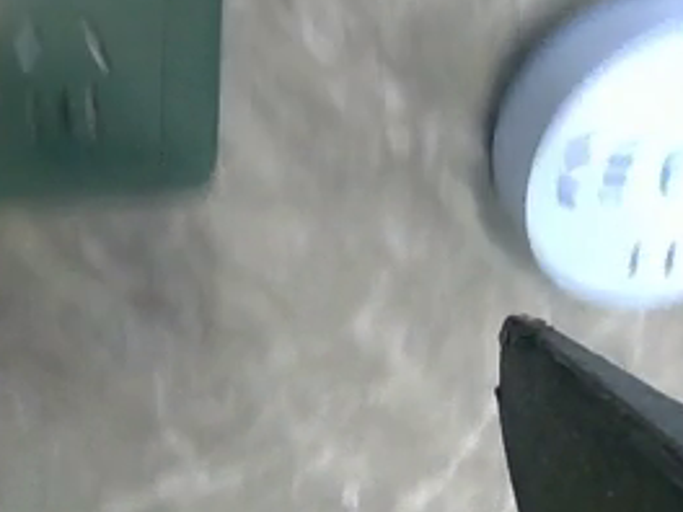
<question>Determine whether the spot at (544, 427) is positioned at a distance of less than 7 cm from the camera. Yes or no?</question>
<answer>no</answer>
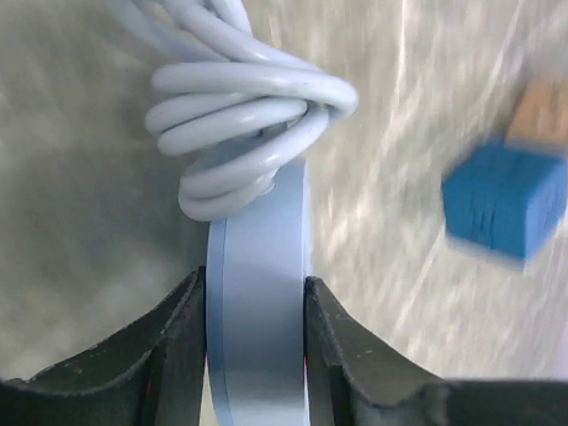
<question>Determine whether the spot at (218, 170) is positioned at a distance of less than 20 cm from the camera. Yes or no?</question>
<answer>yes</answer>
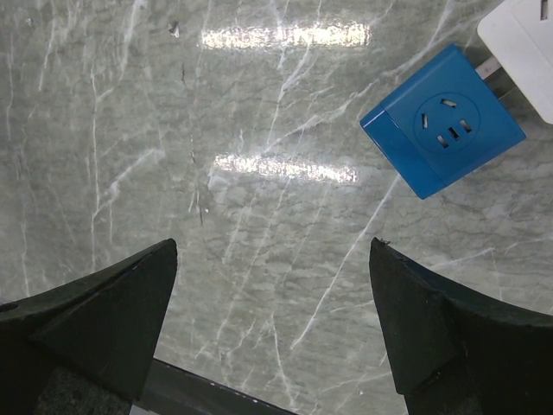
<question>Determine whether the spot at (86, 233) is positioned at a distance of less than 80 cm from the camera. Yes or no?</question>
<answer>yes</answer>
